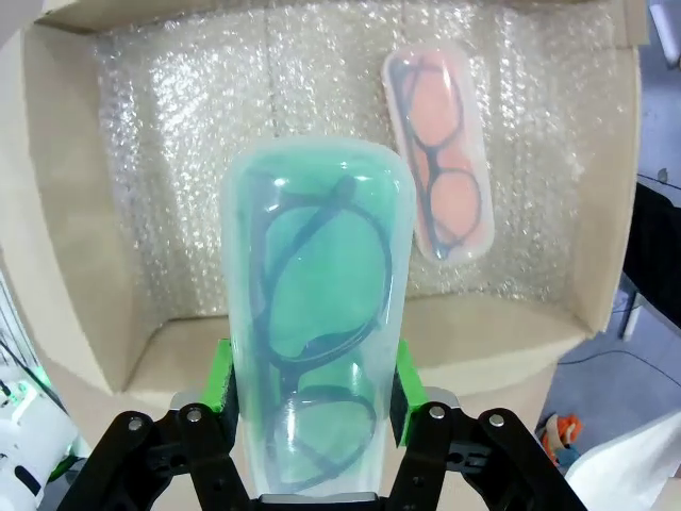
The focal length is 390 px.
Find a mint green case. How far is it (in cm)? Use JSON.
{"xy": [318, 314], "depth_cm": 12.1}
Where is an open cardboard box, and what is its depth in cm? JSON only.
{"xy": [64, 266], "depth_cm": 18.7}
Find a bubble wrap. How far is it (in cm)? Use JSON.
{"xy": [181, 161], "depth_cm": 26.3}
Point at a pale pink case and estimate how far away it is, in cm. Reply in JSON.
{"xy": [439, 148], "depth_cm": 25.2}
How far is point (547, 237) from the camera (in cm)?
27.9
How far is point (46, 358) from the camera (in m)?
0.338
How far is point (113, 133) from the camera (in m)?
0.234
